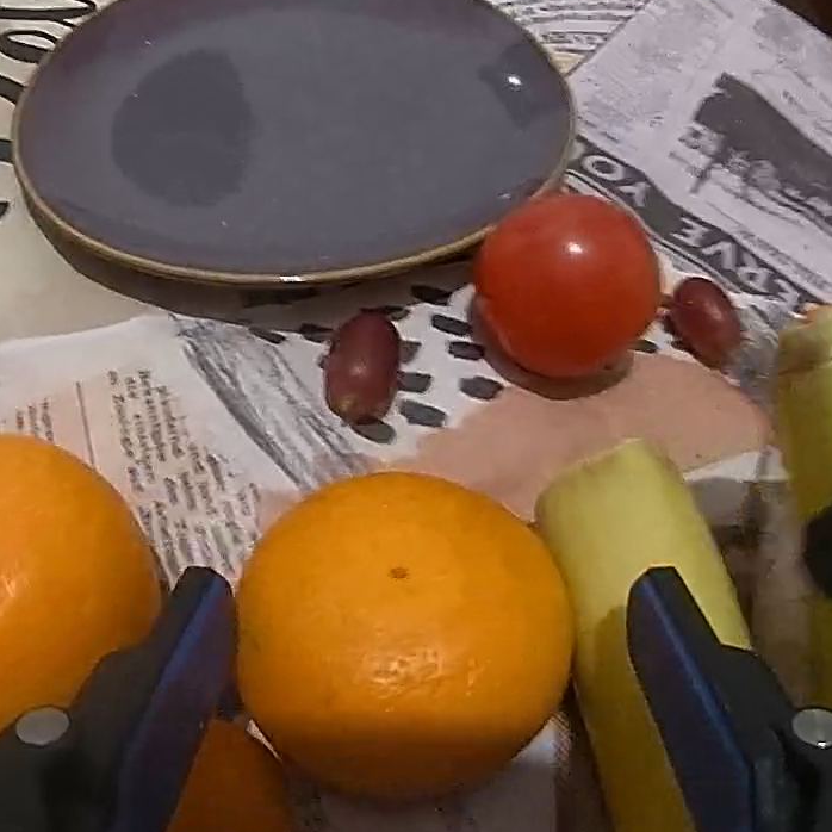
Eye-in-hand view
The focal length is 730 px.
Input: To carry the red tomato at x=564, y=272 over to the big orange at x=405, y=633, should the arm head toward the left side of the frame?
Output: yes
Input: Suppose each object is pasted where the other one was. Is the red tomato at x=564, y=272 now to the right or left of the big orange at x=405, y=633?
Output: left
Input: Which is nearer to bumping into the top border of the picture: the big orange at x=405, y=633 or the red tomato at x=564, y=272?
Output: the red tomato
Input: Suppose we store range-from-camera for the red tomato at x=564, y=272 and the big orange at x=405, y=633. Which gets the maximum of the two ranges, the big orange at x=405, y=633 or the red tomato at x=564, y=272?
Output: the red tomato
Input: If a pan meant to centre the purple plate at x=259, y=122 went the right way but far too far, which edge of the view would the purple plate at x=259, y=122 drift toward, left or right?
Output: right
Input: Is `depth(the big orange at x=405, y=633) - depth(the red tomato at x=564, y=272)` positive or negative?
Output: negative
